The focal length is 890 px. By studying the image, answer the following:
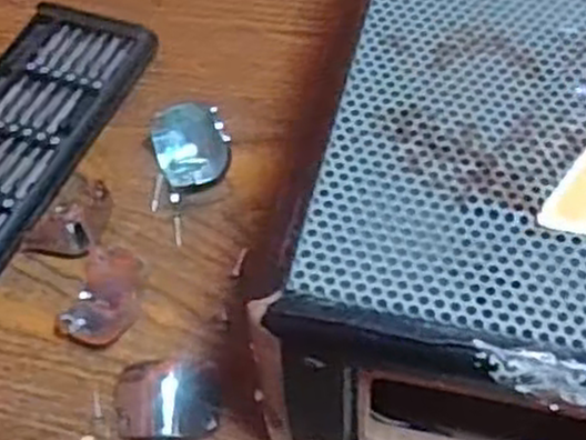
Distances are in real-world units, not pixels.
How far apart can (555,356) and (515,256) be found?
3.0 cm

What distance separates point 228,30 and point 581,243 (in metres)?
0.24

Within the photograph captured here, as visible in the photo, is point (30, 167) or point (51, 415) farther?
point (30, 167)

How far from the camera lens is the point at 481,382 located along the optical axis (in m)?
0.22

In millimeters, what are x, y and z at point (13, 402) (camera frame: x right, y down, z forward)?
(-99, 65, 315)

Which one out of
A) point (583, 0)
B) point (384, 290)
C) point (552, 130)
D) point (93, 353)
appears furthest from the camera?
point (93, 353)

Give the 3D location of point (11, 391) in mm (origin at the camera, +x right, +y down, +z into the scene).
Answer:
(-100, 61, 318)

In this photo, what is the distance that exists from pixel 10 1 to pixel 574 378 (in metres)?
0.34

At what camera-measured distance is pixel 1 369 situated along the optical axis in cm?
32.3

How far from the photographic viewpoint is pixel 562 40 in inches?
10.98

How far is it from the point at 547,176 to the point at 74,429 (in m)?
0.18

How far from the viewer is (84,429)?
0.31m

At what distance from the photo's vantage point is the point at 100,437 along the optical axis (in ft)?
1.01

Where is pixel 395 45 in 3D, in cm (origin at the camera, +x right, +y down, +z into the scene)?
(3.2, -5.5, 27.8)

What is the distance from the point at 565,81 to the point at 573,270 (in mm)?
68

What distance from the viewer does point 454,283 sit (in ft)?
0.75

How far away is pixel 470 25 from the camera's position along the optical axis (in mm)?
283

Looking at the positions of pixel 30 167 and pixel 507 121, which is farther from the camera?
pixel 30 167

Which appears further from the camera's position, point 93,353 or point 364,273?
point 93,353

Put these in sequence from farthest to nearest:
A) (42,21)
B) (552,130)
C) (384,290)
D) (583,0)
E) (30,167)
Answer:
(42,21), (30,167), (583,0), (552,130), (384,290)

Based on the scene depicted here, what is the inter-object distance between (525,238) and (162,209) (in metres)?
0.17

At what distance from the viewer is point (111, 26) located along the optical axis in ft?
1.33

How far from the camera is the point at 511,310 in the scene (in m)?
0.22
